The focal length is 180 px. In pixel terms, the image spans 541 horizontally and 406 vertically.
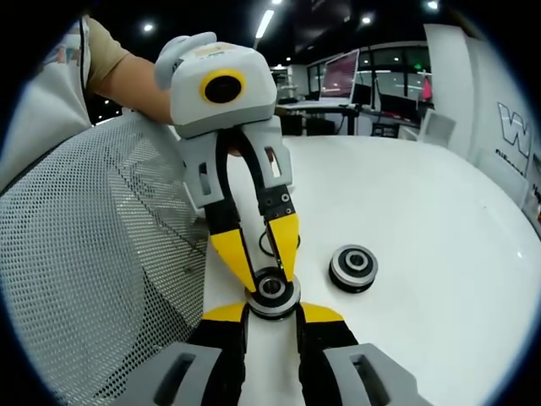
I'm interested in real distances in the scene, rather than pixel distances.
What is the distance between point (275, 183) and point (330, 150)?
0.351 meters

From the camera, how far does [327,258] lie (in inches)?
6.44

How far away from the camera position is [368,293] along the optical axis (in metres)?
0.127

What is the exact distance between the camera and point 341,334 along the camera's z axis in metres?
0.066

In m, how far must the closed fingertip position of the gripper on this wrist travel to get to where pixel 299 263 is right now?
0.046

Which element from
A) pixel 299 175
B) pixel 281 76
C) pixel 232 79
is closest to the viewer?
pixel 232 79

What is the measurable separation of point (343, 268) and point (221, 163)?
13.1 cm

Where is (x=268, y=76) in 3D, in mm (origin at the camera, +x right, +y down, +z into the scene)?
(-3, -91, 93)

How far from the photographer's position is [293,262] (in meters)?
0.122

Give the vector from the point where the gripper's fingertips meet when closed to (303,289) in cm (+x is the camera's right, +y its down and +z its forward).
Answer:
(2.1, 0.2, 1.5)

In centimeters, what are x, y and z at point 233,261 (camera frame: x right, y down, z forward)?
(-2.6, 3.2, 11.4)

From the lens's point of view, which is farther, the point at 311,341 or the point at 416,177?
the point at 416,177

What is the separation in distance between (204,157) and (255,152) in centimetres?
4.0

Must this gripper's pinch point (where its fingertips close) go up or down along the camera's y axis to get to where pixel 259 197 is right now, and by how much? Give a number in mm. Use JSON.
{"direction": "up", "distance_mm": 73}

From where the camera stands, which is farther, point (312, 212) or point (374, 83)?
point (374, 83)

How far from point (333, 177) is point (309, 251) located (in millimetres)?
174

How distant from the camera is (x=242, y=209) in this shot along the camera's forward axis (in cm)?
23.9

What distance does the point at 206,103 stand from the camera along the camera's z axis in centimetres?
9.5

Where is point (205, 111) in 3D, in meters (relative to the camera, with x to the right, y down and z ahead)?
(-0.045, -0.070, 0.100)

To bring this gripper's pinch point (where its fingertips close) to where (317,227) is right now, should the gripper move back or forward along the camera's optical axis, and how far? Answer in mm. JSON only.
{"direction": "forward", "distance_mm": 74}

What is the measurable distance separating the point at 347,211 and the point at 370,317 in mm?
140

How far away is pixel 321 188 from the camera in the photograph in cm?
26.7

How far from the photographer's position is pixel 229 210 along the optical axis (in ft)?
0.390

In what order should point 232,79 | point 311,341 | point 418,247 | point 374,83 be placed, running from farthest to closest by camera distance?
point 374,83 > point 418,247 > point 232,79 > point 311,341

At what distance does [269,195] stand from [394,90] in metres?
3.749

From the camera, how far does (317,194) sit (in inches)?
10.04

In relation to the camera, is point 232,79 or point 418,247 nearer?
point 232,79
